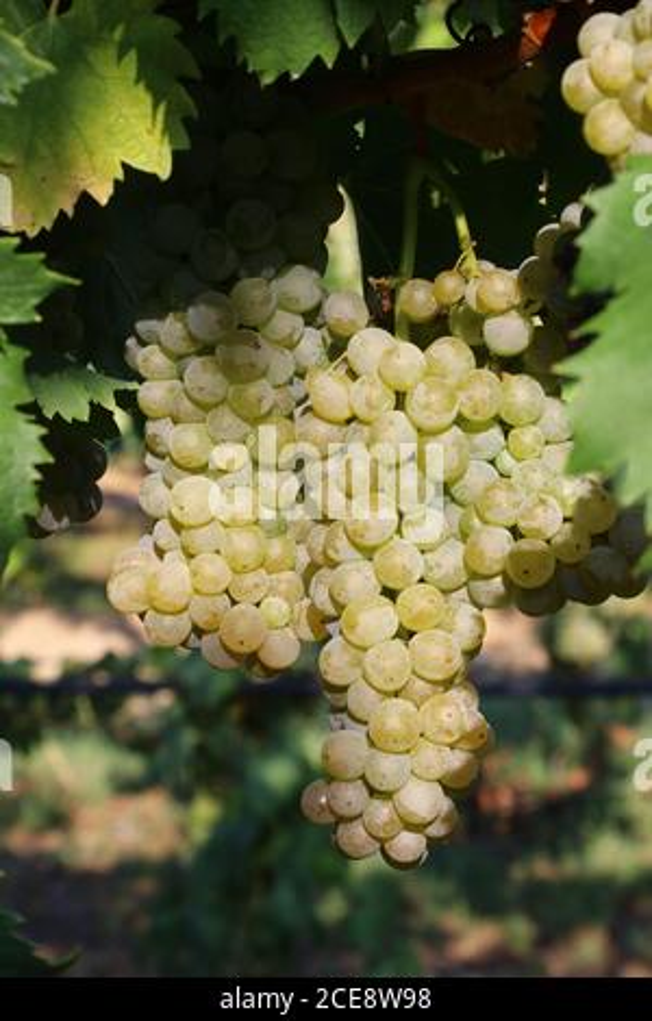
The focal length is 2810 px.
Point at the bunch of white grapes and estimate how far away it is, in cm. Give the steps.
Location: (222, 476)
Opposite edges: (214, 663), (240, 281)
Size in pixels = √((240 - 214)² + (663 - 281)²) = 383 px
Physical size ≈ 13.0 cm
Depth = focal length · physical size / size in pixels = 2810 · 13.0 / 383 = 95.4 cm
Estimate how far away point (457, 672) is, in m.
0.929
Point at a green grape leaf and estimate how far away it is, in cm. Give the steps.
Location: (77, 392)
Opposite edges: (33, 394), (135, 387)
Size in pixels = √((135 - 33)² + (394 - 387)²) = 102 px
Physical size ≈ 3.5 cm
Depth = focal length · physical size / size in pixels = 2810 · 3.5 / 102 = 96.4 cm
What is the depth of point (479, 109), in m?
0.955
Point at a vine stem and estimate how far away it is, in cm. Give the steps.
Location: (409, 233)
Opposite edges: (400, 337), (416, 157)
Size in pixels = √((416 - 400)² + (337 - 157)²) = 181 px
Physical size ≈ 6.1 cm
Depth = focal length · physical size / size in pixels = 2810 · 6.1 / 181 = 94.7 cm
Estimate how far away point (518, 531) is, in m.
0.920
